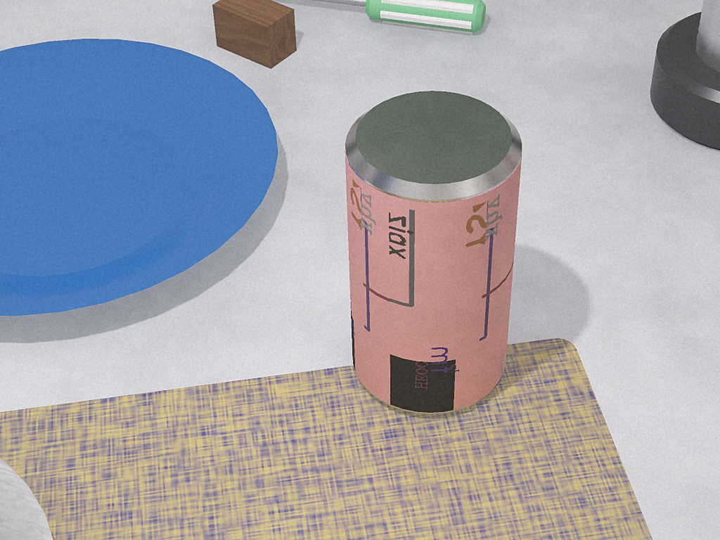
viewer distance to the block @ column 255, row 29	730mm.
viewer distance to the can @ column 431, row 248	479mm.
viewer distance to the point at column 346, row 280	609mm.
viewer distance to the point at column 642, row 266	612mm.
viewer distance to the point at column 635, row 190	654mm.
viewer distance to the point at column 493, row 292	507mm.
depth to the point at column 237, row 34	742mm.
